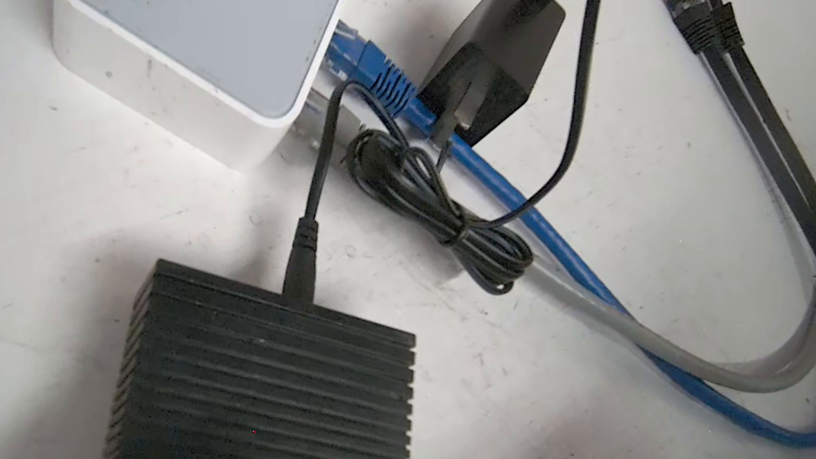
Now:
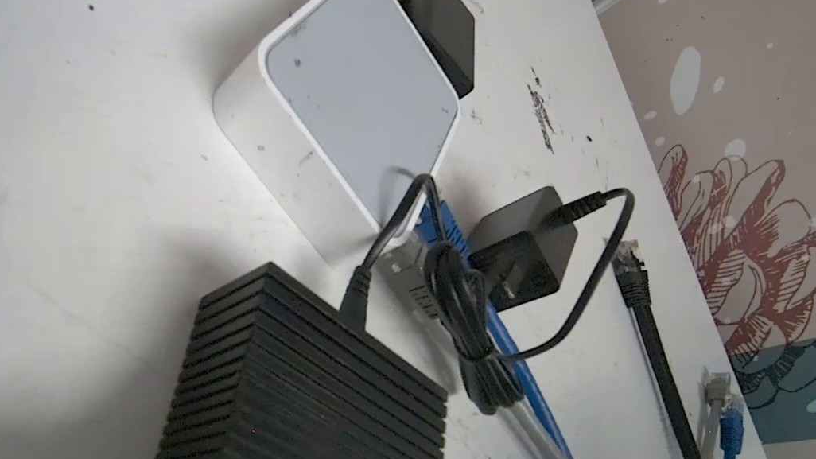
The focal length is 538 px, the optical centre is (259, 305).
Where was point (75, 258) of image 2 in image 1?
out of view
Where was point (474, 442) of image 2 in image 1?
[463, 301]
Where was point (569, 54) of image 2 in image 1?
out of view
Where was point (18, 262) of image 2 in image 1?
out of view
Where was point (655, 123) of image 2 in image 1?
out of view
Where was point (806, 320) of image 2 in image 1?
out of view
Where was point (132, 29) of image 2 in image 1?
out of view
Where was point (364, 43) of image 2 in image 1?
out of view
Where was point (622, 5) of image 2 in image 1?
out of view
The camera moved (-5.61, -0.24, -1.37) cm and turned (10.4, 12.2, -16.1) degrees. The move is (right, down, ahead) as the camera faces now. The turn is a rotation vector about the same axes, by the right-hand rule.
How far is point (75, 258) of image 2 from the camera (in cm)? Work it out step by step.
Match in image 1: out of view, so can't triangulate
Estimated depth ~ 11.6 cm
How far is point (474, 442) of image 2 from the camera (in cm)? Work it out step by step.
Match in image 1: (463, 301)
Lens distortion: small
Without the rotation = (463, 301) rotated by (-10.4, -12.2, 16.1) degrees = (324, 436)
Shift in x = 324 - 474 = -150 px
Pixels from centre = 324 - 259 = 65 px
Depth = (focal length * move right - pixels from centre * move ahead) / shift = (538 * (-5.61) - 65 * (-1.37)) / (-150) = (-3018.18 - (-89.05)) / (-150) = -2929.13 / (-150) = 19.5 cm
